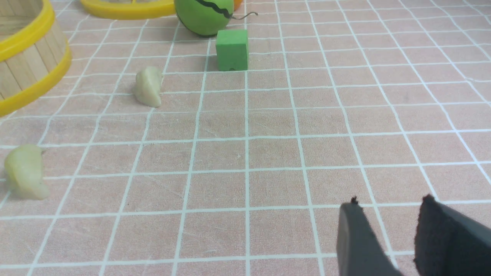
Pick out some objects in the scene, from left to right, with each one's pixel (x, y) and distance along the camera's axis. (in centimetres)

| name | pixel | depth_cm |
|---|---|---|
| yellow rimmed wooden basket | [35, 55] | 36.6 |
| green cube | [232, 45] | 38.5 |

